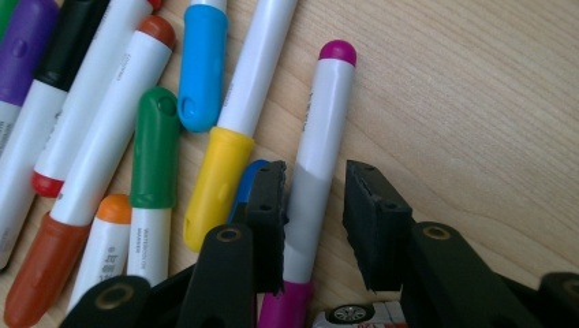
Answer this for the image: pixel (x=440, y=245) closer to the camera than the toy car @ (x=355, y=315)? yes
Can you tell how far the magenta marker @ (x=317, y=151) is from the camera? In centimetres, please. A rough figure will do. Maybe 11 cm.
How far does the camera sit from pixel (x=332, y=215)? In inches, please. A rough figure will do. Its depth is about 5 in.
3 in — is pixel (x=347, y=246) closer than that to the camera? no
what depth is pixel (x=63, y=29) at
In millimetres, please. Close to 117 mm.
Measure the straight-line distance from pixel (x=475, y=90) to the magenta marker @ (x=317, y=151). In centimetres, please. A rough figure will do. Best guess: 7 cm.
